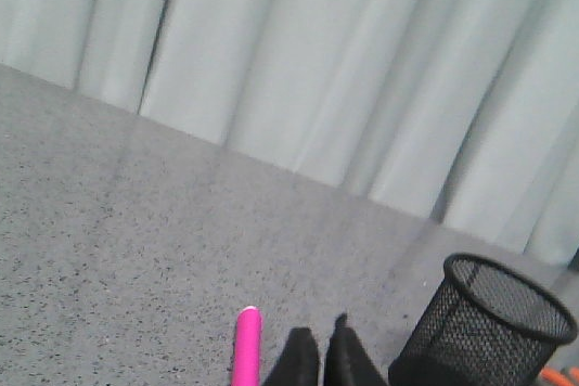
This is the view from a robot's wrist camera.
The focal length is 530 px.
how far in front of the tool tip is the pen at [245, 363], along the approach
16.3cm
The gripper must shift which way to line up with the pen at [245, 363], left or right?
Left
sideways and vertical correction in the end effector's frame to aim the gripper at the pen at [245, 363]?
Left 4.3cm and down 11.8cm
